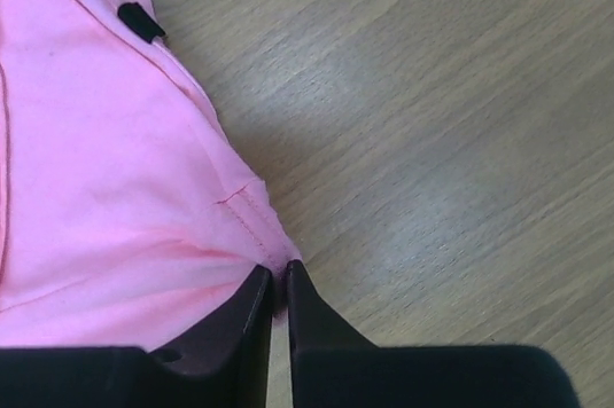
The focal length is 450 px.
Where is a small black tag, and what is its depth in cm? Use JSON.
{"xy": [131, 13], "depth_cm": 17.1}
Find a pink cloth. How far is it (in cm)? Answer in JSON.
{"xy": [99, 214], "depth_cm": 18.2}
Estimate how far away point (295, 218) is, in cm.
19.9
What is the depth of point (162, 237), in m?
0.181
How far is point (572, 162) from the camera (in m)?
0.198
